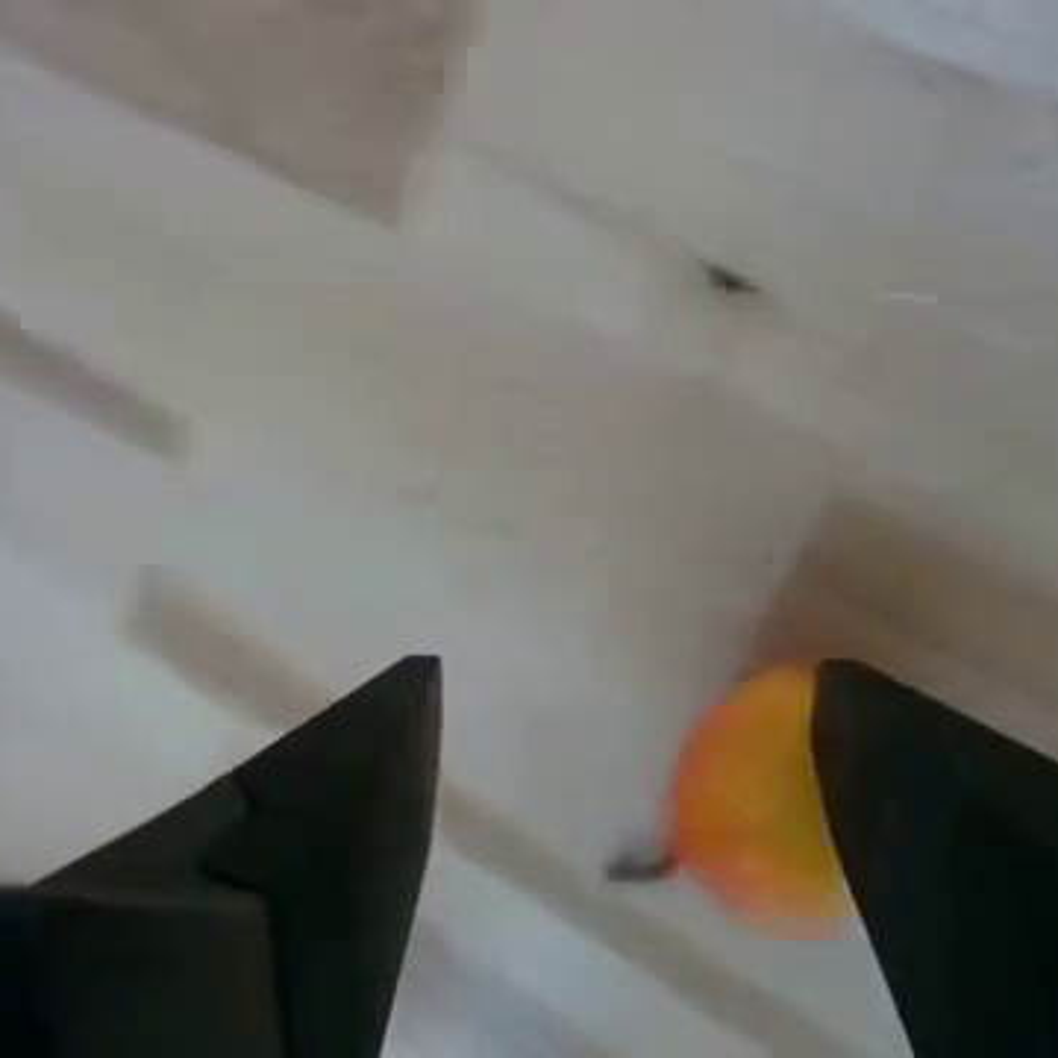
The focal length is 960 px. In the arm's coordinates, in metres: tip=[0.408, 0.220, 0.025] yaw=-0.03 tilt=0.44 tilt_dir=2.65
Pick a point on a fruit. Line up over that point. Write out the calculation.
Fruit: pixel (753, 806)
Spot straight below the gripper: (698, 628)
Error right in the picture ≈ 0.013 m
Error up in the picture ≈ -0.015 m
Picture right, in the arm's axes = (cos(yaw), sin(yaw)) = (cos(-0.03), sin(-0.03)) = (1.000, -0.030)
Picture up, in the arm's axes = (-sin(yaw), cos(yaw)) = (0.030, 1.000)
Move = error right × picture right + error up × picture up = 0.013 × (1.000, -0.030) + (-0.015) × (0.030, 1.000) = (0.013, -0.015) m
New position = tip + move = (0.408, 0.220) + (0.013, -0.015) = (0.421, 0.205) m
Length of the move = √(0.013² + (-0.015)²) = 0.01985 m
Already lined up (within 0.02 m)? 0.01985 < 0.02, so yes
